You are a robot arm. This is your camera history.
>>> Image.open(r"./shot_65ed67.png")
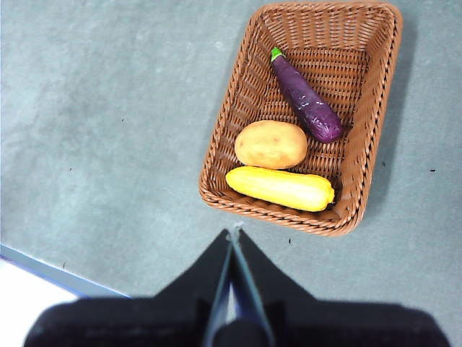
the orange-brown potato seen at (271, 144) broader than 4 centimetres yes
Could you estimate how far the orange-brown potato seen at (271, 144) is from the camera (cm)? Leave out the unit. 38.0
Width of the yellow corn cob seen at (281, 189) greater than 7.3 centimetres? no
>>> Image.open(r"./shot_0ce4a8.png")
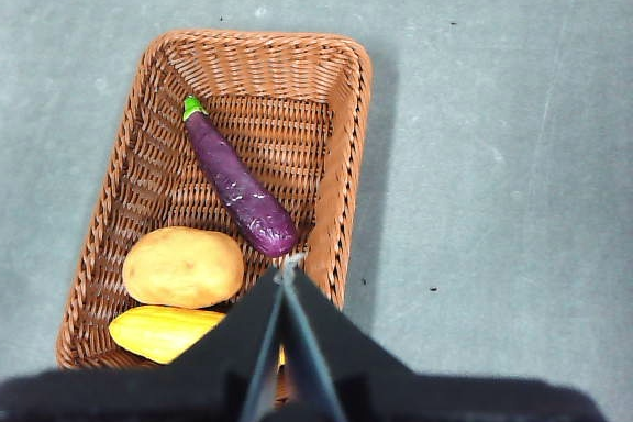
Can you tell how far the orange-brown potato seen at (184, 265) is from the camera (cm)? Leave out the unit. 34.4
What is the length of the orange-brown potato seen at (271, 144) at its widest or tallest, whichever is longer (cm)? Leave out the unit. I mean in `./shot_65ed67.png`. 8.9
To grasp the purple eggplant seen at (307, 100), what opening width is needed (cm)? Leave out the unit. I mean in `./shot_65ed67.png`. 3.3
